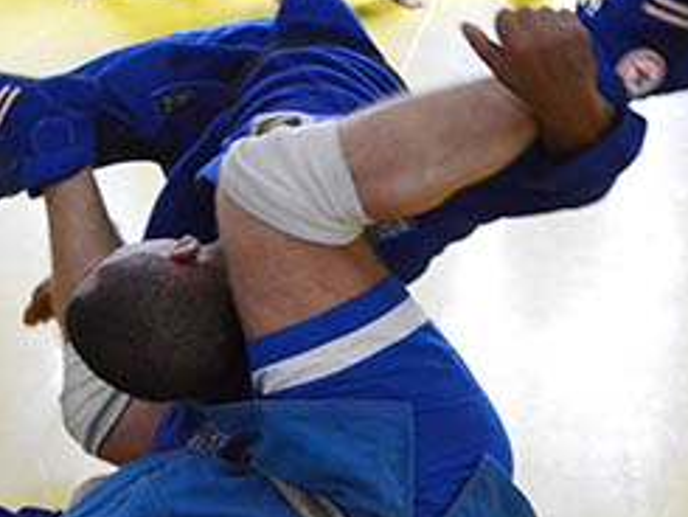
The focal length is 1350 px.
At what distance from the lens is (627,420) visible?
2270 millimetres

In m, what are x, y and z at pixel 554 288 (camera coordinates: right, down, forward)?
(0.42, 0.06, 2.79)

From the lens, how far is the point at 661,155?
3.62 meters

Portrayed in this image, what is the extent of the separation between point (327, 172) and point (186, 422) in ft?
1.37

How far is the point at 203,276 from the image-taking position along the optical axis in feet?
4.91

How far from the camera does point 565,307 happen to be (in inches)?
106

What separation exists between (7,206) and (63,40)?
5.42 ft

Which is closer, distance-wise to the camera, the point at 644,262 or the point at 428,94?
the point at 428,94

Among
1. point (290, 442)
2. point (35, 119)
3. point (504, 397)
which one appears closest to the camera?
point (290, 442)

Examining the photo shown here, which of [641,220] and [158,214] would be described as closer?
[158,214]

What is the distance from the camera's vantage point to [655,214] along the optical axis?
320 cm

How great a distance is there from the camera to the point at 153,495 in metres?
1.45

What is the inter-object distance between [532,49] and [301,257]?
0.32 m

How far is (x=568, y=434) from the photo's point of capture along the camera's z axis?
2.22 metres

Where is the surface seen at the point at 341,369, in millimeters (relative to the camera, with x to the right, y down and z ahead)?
(-3, 118, 1433)

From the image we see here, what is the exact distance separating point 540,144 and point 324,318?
0.93 ft

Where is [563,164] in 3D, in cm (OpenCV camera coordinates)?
(22, -9, 138)

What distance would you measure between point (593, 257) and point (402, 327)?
1552 millimetres

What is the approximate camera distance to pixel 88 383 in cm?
181

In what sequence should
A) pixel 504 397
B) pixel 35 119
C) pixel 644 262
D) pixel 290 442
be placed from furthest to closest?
pixel 644 262, pixel 504 397, pixel 35 119, pixel 290 442

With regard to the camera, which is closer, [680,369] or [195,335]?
[195,335]

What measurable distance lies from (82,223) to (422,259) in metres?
0.43

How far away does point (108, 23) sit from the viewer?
4.98m
